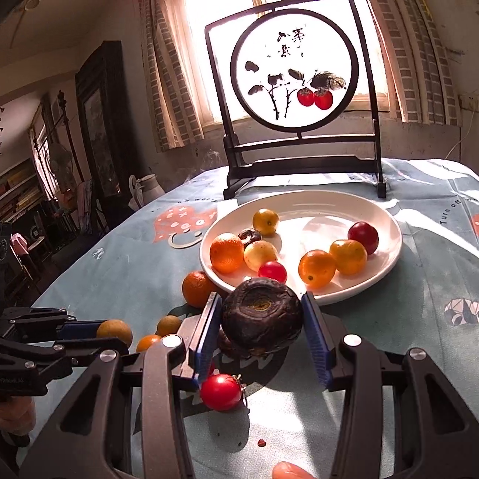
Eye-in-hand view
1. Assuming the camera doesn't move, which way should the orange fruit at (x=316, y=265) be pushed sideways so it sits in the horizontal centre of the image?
Left
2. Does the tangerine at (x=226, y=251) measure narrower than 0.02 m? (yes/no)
No
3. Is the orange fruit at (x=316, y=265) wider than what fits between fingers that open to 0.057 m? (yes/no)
No
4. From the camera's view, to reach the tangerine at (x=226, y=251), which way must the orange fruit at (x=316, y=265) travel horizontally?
Left
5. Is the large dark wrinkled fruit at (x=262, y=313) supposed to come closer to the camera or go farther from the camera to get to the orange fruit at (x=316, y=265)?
Farther
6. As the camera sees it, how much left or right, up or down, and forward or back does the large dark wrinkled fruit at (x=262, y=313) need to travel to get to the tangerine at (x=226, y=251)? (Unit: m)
Left by 0.041 m, up by 0.023 m, forward by 0.143 m
